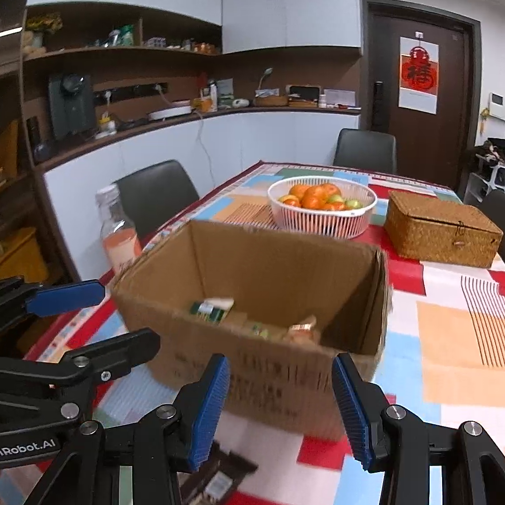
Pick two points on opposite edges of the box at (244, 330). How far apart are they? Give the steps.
Physical size ≈ 19.7 cm
Endpoints: (230, 411), (262, 228)
Apparent size = √((262 - 230)² + (411 - 228)²) = 186 px
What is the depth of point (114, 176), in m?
0.94
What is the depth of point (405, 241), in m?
0.50
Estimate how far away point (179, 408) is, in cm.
7.7
